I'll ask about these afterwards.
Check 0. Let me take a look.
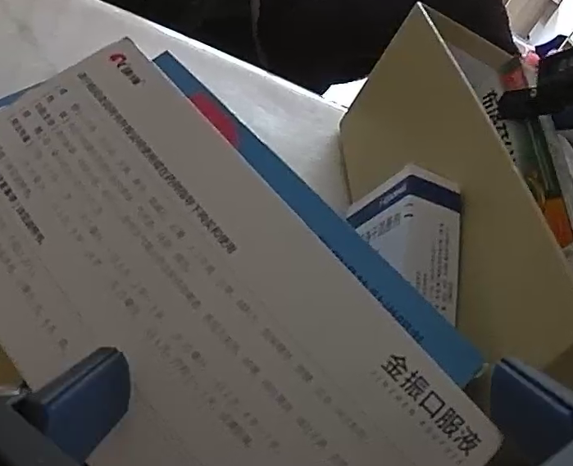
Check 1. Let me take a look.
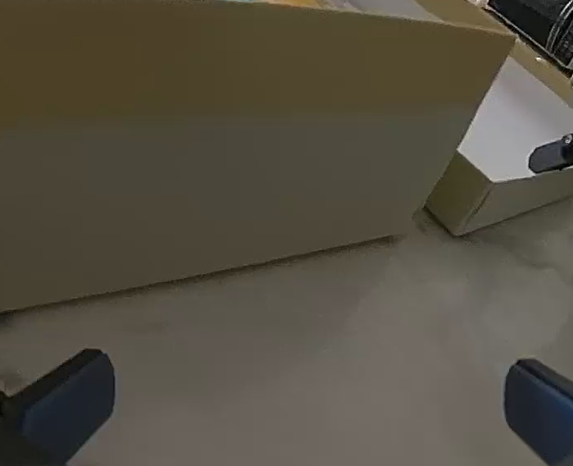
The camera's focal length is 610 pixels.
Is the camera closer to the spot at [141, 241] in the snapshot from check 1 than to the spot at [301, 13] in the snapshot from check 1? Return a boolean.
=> false
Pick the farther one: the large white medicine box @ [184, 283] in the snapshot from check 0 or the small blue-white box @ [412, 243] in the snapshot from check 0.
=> the small blue-white box
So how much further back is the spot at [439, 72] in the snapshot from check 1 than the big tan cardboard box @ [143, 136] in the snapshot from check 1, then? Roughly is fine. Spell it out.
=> two inches
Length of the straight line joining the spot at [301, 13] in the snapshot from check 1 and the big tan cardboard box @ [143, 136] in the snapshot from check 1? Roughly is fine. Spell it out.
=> two inches
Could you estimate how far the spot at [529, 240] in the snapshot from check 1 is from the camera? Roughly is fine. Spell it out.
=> thirteen inches
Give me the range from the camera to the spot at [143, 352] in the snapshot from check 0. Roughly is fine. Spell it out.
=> six inches
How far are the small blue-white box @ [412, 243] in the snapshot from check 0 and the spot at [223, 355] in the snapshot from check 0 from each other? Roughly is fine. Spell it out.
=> four inches
